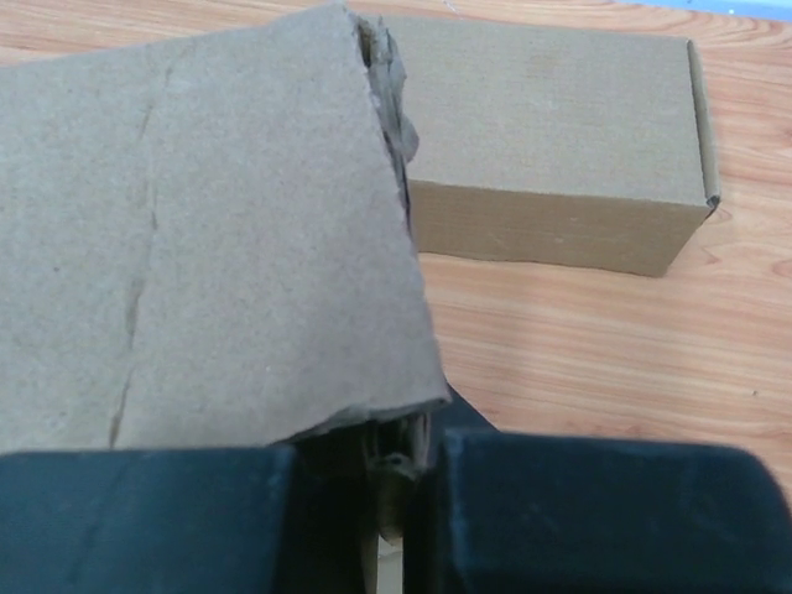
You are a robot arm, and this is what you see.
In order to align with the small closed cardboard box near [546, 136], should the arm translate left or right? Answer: For the small closed cardboard box near [546, 136], it's right.
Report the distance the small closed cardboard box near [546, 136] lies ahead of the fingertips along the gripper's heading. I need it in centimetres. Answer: Roughly 11.2cm.
